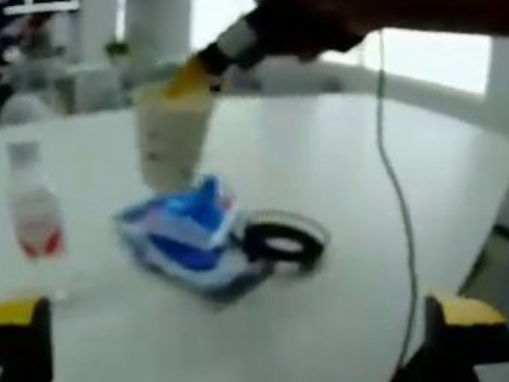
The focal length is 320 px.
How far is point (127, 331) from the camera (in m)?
0.267
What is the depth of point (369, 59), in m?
2.451
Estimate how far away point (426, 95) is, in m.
2.100
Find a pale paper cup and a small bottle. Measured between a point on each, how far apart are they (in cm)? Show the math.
Pale paper cup: pixel (172, 124), depth ≈ 24.5 cm
Small bottle: pixel (35, 206), depth ≈ 24.9 cm
Offset in the image plane ≈ 15.0 cm
Depth offset = 24.9 - 24.5 = 0.4 cm
Distance = √(offset in the image plane² + depth offset²) = √(15.0² + 0.4²) = 15.0 cm
